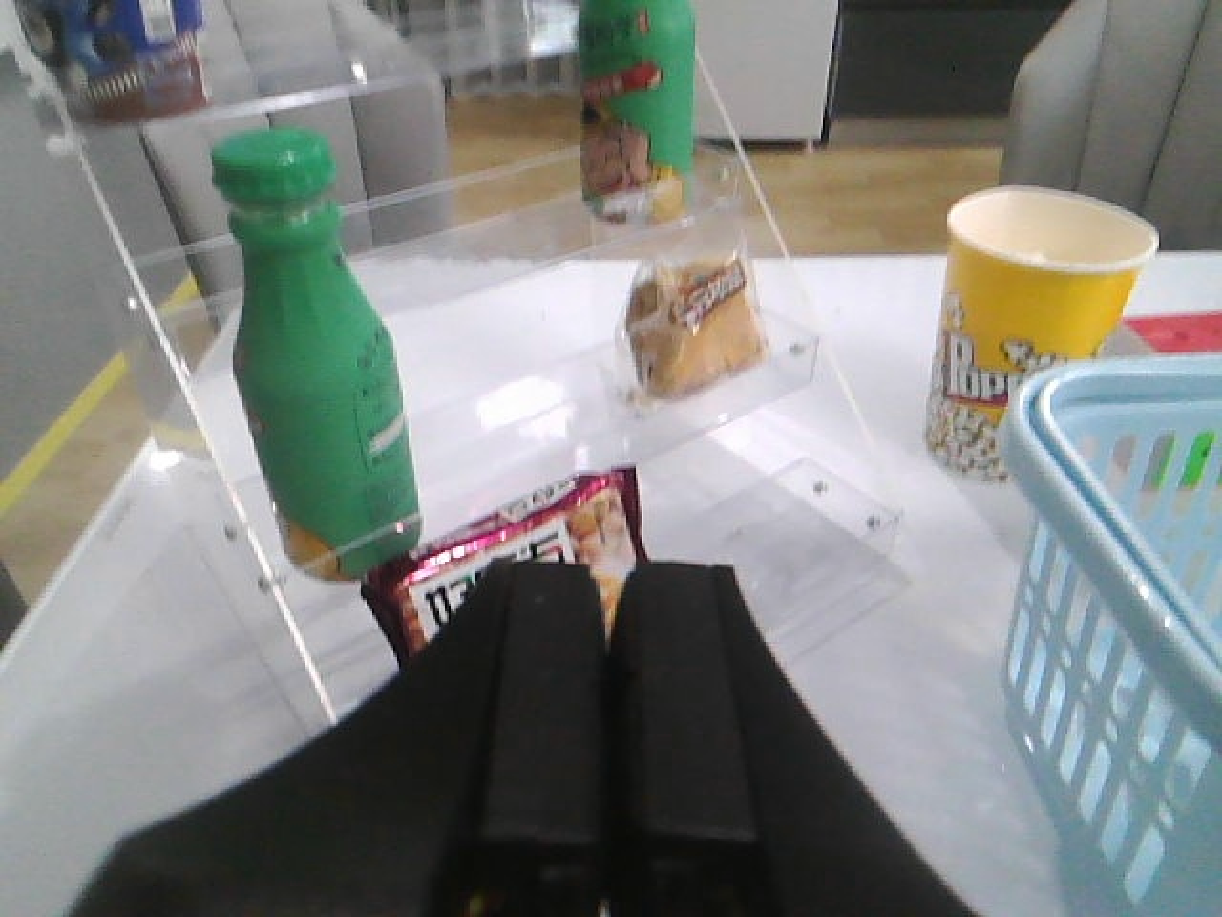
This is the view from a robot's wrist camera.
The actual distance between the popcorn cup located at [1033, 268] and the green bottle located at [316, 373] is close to 40 cm.
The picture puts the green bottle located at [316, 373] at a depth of 37 cm.
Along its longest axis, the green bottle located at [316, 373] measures 20 cm.
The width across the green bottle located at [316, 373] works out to 6 cm.
